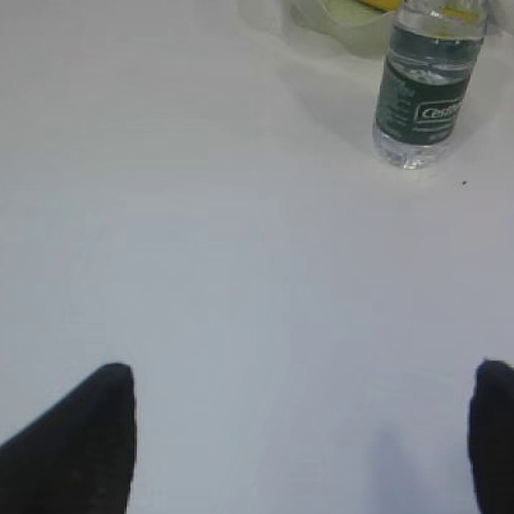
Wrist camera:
Prompt: What's the planar correction from the current tool axis to the bottle at (439, 24)? (in cm)
Response: right 8.7; up 5.7

Prompt: Forward gap along the approach axis between gripper tips and the bottle at (439, 24)? (in cm) Digits only.
Response: 31.0

